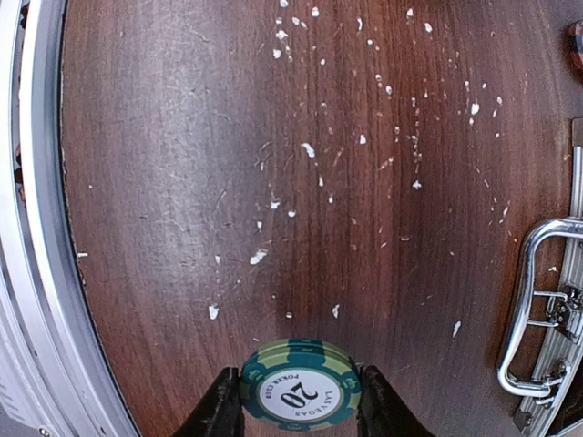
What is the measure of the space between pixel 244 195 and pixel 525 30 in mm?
159

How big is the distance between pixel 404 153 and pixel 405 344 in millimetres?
89

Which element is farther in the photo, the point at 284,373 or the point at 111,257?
the point at 111,257

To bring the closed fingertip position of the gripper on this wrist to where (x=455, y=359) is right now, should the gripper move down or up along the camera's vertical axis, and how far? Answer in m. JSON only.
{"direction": "down", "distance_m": 0.021}

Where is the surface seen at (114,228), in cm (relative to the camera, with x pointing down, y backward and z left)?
(0.5, -11.9, 7.9)

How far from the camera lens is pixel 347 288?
0.415ft

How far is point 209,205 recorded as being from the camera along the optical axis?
4.67 inches

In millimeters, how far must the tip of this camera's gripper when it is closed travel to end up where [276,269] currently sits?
47

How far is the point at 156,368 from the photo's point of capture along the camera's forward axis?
13.4 cm

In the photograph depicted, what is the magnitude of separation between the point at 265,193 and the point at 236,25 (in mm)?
69

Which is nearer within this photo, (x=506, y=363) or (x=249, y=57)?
(x=249, y=57)

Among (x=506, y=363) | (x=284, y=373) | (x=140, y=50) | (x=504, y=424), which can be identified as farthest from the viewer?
(x=504, y=424)

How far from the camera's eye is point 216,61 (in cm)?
10.8

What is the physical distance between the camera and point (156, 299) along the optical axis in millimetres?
126

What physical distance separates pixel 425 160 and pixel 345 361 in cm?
8.3

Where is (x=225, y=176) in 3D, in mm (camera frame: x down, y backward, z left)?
(-16, -117, 27)

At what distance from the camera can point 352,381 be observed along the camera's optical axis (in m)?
0.081

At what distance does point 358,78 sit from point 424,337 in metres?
0.120

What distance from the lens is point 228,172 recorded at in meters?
0.116

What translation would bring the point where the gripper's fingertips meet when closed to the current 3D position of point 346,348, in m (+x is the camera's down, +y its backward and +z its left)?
(0.006, -0.041, -0.022)

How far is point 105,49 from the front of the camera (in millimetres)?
104

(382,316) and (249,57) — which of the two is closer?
(249,57)

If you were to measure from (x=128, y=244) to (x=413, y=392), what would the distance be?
0.526ft

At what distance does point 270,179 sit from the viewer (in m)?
0.117

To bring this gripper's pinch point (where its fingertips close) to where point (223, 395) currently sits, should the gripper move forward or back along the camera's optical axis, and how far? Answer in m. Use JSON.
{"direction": "back", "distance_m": 0.021}

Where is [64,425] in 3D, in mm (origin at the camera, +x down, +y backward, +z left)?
(153, -145, 170)

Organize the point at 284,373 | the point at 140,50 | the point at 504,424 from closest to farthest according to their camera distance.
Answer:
1. the point at 284,373
2. the point at 140,50
3. the point at 504,424
